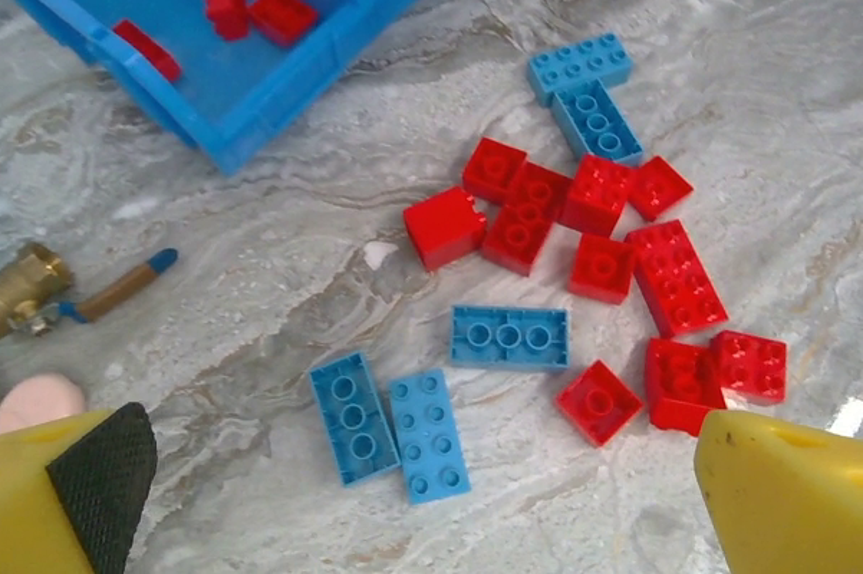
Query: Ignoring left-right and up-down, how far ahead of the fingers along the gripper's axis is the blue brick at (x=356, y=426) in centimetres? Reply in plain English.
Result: Roughly 15.5 cm.
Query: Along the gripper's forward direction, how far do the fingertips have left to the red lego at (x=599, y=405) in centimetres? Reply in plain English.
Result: 15.6 cm ahead.
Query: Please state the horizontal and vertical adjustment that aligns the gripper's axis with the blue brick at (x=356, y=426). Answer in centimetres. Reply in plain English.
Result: Shift 3.2 cm left and 15.1 cm down.
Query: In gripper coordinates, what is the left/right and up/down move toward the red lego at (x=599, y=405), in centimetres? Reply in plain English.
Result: Move 9.5 cm right and 13.6 cm down.
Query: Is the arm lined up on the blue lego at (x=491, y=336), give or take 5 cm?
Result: no
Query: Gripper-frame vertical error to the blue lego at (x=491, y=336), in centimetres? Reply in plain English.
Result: You'd move 12.0 cm down.
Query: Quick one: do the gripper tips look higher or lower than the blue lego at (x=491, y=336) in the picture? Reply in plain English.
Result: In the picture, the gripper tips appear lower than the blue lego at (x=491, y=336).
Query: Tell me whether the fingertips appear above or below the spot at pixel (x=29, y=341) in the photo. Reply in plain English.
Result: In the photo, the fingertips are below the spot at pixel (x=29, y=341).
